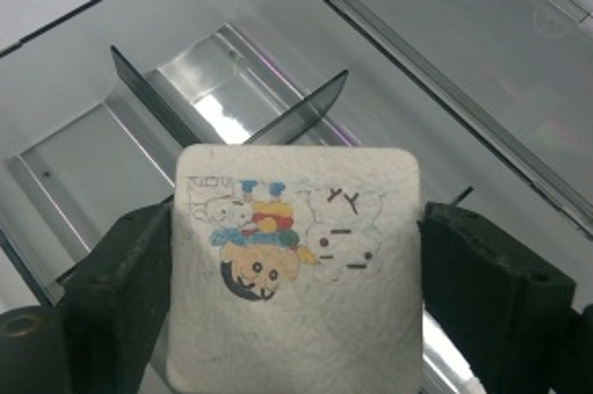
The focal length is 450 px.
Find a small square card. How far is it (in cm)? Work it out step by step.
Pixel: (296, 317)
Endpoints: (172, 269), (418, 275)
Size in pixels = √((418 − 172)² + (275 − 269)²) = 246 px
Actual size ≈ 5.2 cm
Distance = focal length × actual size / size in pixels = 450 × 5.2 / 246 = 9.5 cm
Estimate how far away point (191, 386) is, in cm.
9.2
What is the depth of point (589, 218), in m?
0.122
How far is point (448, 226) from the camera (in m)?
0.085
